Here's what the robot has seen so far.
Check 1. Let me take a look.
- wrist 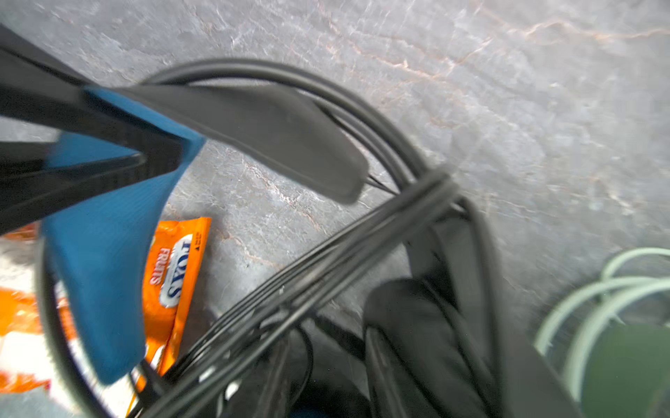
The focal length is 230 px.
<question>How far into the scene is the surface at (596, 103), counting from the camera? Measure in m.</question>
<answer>0.199 m</answer>
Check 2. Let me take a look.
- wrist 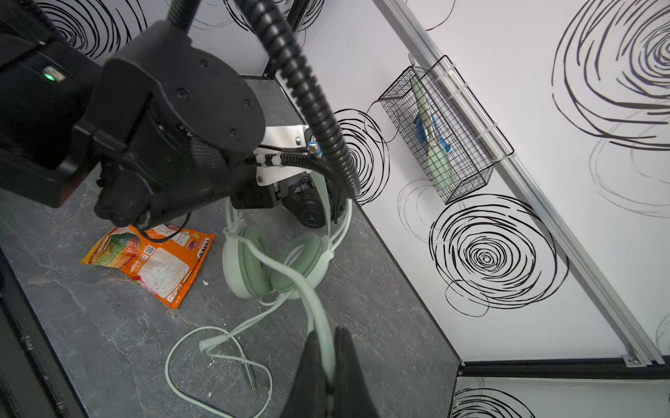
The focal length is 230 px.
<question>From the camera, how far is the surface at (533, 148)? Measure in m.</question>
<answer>0.523 m</answer>
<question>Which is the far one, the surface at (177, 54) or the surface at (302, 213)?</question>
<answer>the surface at (302, 213)</answer>
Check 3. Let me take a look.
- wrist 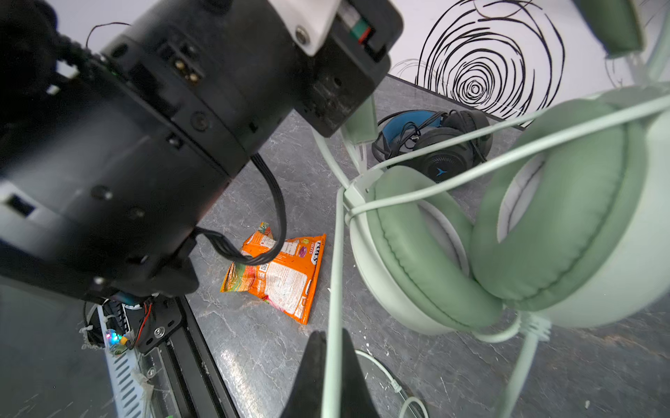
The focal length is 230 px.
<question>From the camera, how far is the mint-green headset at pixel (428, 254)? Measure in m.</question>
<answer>0.142 m</answer>
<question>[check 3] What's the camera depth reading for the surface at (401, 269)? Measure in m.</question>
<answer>0.147 m</answer>
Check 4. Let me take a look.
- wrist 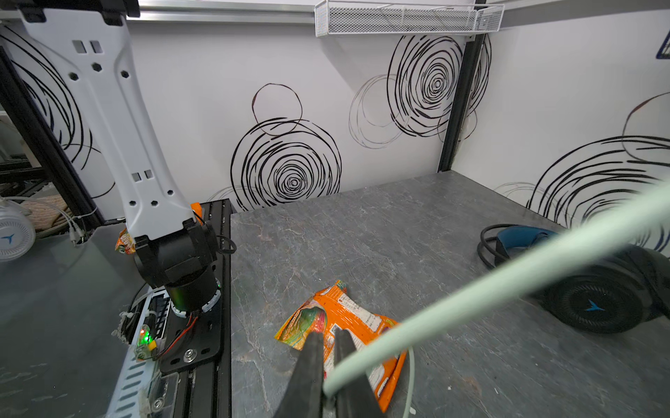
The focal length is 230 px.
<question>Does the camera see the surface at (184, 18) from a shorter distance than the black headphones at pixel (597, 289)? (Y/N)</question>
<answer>N</answer>
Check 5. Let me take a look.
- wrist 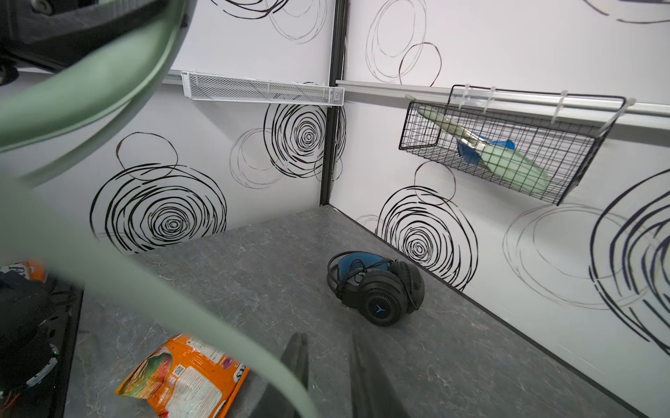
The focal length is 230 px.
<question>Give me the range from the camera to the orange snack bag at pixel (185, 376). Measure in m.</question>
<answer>0.319 m</answer>
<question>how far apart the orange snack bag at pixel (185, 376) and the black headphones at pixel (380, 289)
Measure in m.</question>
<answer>0.326 m</answer>
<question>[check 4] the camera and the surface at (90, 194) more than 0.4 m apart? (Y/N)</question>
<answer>Y</answer>
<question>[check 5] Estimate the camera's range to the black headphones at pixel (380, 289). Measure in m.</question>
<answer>0.441 m</answer>
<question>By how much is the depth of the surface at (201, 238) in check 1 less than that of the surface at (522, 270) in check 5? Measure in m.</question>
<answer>0.356 m</answer>
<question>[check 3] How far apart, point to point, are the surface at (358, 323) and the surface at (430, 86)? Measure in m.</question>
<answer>0.621 m</answer>
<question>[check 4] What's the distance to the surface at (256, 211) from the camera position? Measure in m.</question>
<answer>0.594 m</answer>
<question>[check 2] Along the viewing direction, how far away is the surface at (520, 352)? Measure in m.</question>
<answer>0.681 m</answer>
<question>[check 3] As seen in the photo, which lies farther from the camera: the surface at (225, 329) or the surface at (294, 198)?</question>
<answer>the surface at (294, 198)</answer>
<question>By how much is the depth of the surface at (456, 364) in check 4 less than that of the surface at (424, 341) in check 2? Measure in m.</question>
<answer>0.420 m</answer>
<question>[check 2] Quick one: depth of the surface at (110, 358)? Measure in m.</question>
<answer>0.329 m</answer>
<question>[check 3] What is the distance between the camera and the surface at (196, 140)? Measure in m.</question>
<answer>0.078 m</answer>
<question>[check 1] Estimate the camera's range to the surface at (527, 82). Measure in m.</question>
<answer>0.202 m</answer>
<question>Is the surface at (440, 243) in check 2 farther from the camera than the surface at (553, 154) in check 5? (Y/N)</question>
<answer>Y</answer>
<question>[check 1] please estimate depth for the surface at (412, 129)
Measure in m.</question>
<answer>0.193 m</answer>
